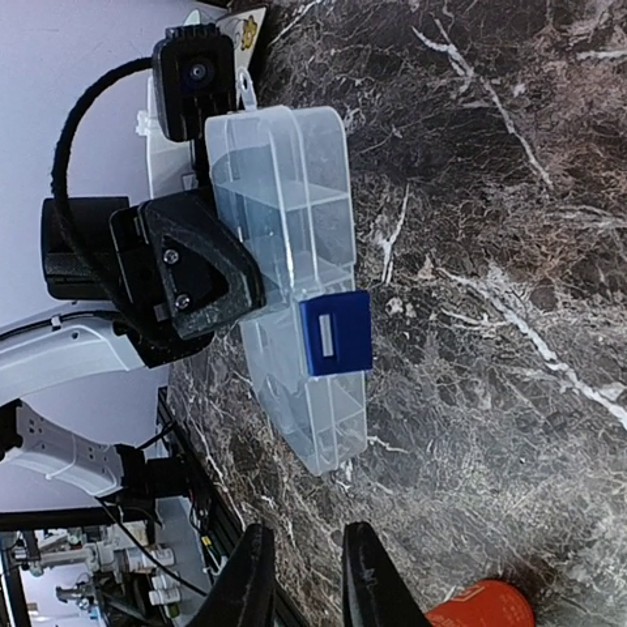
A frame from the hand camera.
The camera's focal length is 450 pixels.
Determine the vector, in centimetres, from the camera's origin to the blue latch, with components along x right, y down, z forward.
(0.9, 0.5, 12.6)
